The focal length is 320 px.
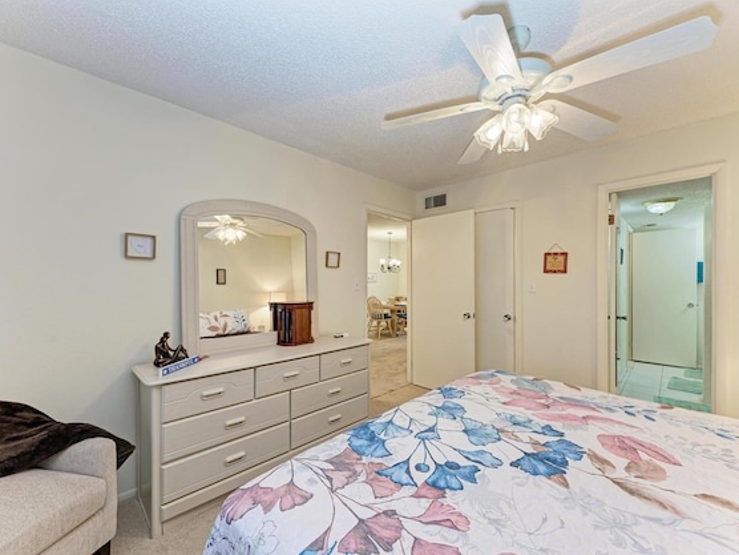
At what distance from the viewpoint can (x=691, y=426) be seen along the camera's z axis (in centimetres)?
126

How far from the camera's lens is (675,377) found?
412 cm

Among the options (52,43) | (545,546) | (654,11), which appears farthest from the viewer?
(52,43)

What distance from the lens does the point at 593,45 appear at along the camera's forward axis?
152cm

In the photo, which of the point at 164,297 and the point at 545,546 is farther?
the point at 164,297

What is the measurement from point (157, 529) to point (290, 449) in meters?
0.75

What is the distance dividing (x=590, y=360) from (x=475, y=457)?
230cm

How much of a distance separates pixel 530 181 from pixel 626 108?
1040mm

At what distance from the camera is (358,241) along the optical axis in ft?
10.8

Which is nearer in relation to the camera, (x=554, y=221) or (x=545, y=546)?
(x=545, y=546)

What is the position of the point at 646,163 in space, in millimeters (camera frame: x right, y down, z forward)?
(2184, -900, 2487)

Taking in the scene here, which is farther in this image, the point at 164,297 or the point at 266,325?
the point at 266,325

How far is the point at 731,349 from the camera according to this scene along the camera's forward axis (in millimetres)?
2151

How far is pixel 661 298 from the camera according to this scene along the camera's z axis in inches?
189

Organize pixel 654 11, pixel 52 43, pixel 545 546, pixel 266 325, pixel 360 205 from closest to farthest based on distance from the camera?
pixel 545 546 → pixel 654 11 → pixel 52 43 → pixel 266 325 → pixel 360 205

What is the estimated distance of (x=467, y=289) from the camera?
135 inches

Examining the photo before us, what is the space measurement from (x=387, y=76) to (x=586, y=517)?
201 centimetres

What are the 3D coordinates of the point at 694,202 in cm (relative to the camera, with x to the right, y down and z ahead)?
(395, -90, 383)

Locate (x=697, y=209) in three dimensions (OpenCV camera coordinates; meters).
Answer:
(4.35, -0.90, 4.17)

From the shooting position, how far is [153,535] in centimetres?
161

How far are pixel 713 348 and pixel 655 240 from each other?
11.5 feet

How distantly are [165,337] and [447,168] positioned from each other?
111 inches

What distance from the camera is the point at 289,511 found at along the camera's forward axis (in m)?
0.82
